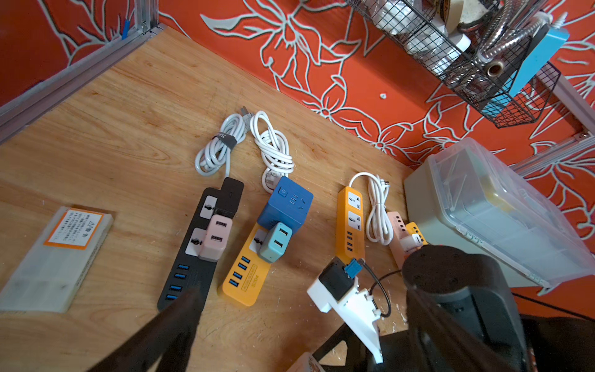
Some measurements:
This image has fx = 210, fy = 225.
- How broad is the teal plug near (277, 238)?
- I'd estimate 3.1 centimetres.
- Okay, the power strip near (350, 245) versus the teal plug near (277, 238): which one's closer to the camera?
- The teal plug is in front.
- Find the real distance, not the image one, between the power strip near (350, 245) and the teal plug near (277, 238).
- roughly 17.6 centimetres
